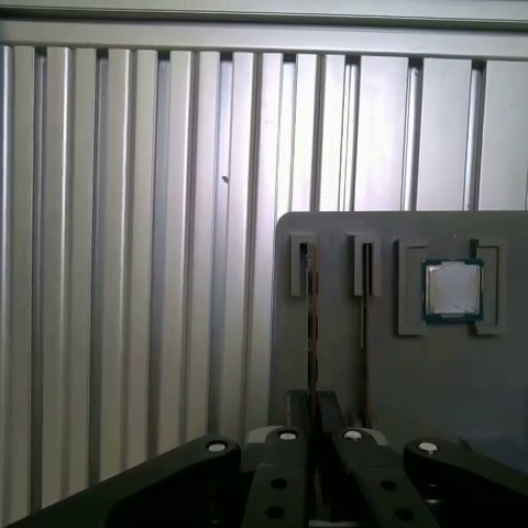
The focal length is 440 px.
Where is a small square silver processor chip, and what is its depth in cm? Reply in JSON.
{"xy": [452, 281], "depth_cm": 25.6}
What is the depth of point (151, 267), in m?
0.28
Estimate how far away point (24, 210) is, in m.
0.28
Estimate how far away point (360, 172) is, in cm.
27.3
